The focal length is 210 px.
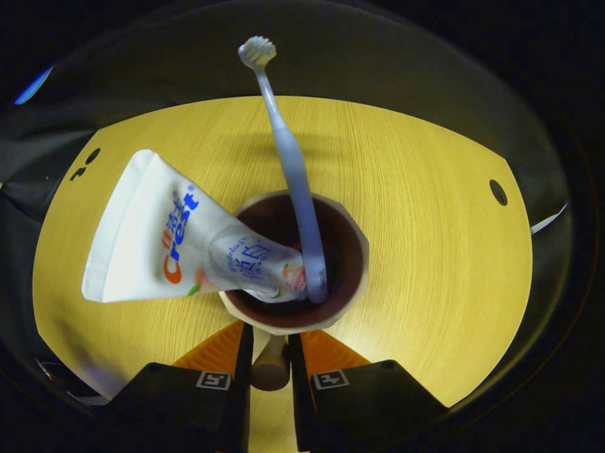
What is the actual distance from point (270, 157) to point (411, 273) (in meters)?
0.206

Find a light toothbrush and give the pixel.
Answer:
[292,163]

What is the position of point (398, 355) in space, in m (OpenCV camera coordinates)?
(0.101, 0.137, 0.141)

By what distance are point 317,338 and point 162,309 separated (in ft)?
0.518

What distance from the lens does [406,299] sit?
0.163m

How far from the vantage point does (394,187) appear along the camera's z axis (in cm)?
20.7

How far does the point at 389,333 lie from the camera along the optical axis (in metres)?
0.151

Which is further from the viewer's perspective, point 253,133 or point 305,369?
point 253,133

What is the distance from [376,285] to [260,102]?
33.2 cm

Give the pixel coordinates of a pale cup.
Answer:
[358,251]

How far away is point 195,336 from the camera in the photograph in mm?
144

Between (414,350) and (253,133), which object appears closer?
(414,350)

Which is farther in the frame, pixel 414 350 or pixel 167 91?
pixel 167 91

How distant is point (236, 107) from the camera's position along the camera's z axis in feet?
0.866

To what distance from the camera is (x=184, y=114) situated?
0.266 meters

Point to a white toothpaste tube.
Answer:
(159, 239)

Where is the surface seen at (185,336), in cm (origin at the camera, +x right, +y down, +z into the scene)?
(-10.7, 12.2, 14.3)

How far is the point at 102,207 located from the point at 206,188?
196 millimetres

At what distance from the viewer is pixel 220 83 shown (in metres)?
0.232

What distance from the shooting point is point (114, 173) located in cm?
21.8
